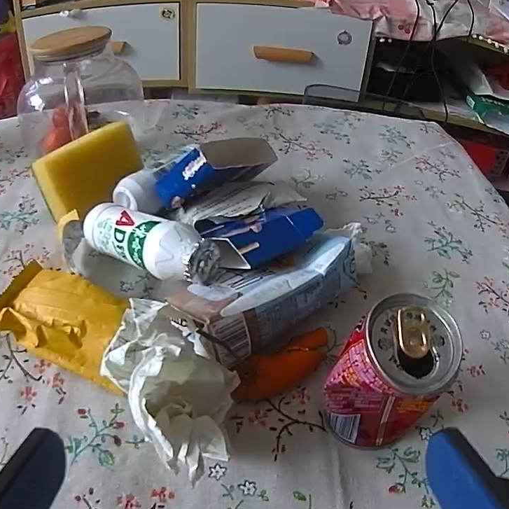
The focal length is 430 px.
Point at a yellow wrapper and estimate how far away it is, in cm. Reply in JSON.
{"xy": [59, 316], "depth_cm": 24.9}
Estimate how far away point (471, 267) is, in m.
0.332
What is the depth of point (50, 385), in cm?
23.5
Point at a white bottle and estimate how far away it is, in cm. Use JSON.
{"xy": [168, 249], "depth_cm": 24.3}
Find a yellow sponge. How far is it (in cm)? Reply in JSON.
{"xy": [78, 176], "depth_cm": 30.5}
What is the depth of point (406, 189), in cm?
40.0
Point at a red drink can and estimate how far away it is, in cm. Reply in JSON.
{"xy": [401, 353], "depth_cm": 17.4}
